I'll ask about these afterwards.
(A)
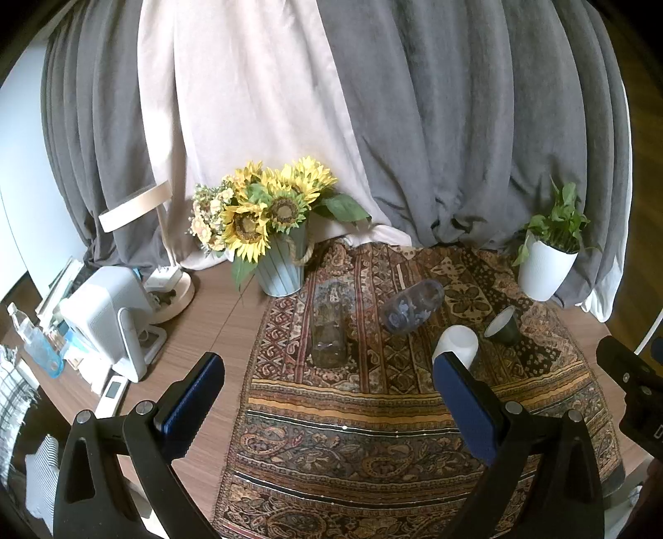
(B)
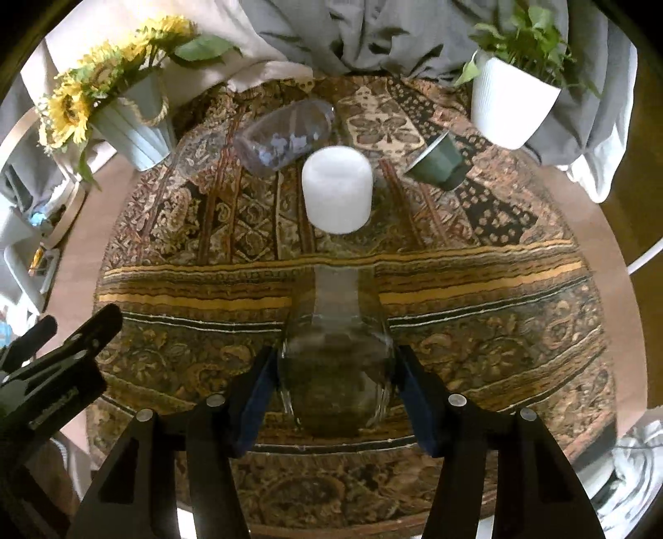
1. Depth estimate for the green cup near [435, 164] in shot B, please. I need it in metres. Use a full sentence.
The distance between the lens and the green cup near [435, 164] in shot B is 0.236 metres.
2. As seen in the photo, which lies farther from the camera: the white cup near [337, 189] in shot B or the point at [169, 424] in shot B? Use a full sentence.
Between the white cup near [337, 189] in shot B and the point at [169, 424] in shot B, the object deeper in the scene is the white cup near [337, 189] in shot B.
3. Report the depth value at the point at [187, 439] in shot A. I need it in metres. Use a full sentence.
The image puts the point at [187, 439] in shot A at a depth of 0.064 metres.
